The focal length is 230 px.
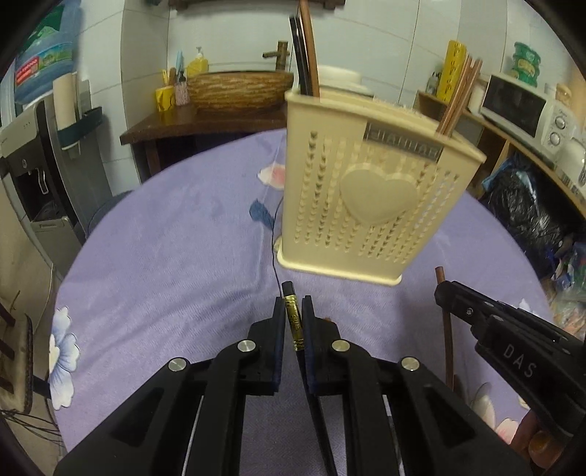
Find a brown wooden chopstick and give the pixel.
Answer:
(448, 341)

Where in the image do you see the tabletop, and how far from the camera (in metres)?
(165, 256), 0.206 metres

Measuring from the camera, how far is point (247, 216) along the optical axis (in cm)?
25.7

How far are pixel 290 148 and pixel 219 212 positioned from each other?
15.6cm

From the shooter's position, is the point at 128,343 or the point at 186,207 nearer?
the point at 128,343

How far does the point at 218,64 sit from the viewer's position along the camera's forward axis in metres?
0.72

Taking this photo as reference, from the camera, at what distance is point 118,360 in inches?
4.97

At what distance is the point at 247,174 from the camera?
0.32 metres

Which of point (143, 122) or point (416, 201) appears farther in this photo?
point (143, 122)

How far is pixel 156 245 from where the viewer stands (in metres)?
0.21

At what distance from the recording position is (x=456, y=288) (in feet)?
0.38

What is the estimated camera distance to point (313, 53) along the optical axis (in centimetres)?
12.5

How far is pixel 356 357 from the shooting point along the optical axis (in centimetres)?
6.9

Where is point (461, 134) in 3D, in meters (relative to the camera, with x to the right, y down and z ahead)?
(0.869, -0.579, 0.811)

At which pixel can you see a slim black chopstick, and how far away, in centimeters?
(293, 322), 11.3 centimeters

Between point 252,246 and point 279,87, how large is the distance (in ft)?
2.00

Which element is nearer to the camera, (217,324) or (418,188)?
(418,188)

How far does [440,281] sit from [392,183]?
8.6 cm

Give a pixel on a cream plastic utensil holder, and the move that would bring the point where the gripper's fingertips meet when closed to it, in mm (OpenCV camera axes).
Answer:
(370, 205), offset (54, -63, 19)

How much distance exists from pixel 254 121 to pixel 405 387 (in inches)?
26.26

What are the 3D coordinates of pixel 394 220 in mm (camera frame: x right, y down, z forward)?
(76, -19, 157)
